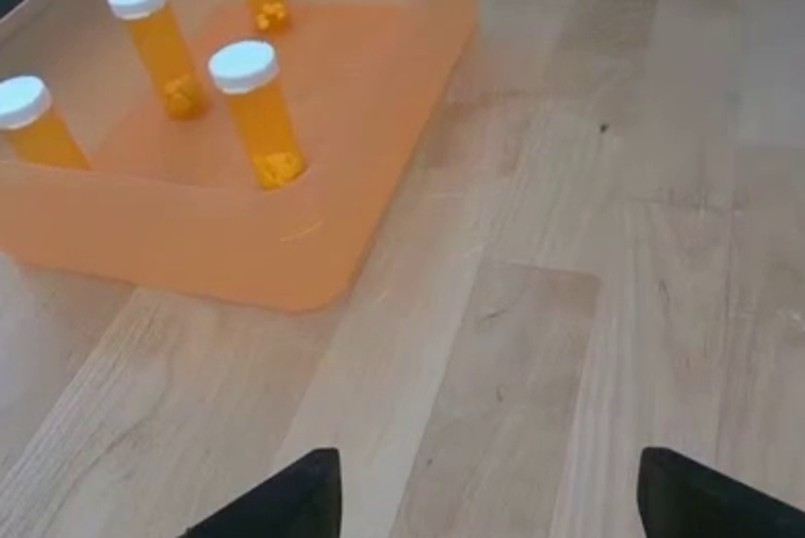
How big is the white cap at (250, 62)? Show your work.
True size: about 2.7 cm
Opposite edges: (214, 81), (274, 51)
Apparent size = sqrt((274 - 214)^2 + (81 - 51)^2) = 67 px
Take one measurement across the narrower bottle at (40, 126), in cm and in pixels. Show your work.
True size: about 2.1 cm
Opposite edges: (11, 143), (59, 116)
Apparent size = sqrt((59 - 11)^2 + (143 - 116)^2) = 55 px
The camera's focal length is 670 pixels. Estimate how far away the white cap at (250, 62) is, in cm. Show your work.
Distance = focal length * true size / apparent size = 670 * 2.7 / 67 = 27.0 cm
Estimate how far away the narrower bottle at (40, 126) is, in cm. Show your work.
Distance = focal length * true size / apparent size = 670 * 2.1 / 55 = 25.6 cm
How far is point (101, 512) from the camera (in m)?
0.221
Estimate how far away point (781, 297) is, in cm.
24.3
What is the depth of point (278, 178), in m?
0.299
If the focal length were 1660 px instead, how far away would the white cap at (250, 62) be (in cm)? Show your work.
Distance = focal length * true size / apparent size = 1660 * 2.7 / 67 = 66.9 cm
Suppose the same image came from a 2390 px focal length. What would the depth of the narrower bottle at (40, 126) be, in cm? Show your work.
Distance = focal length * true size / apparent size = 2390 * 2.1 / 55 = 91.3 cm
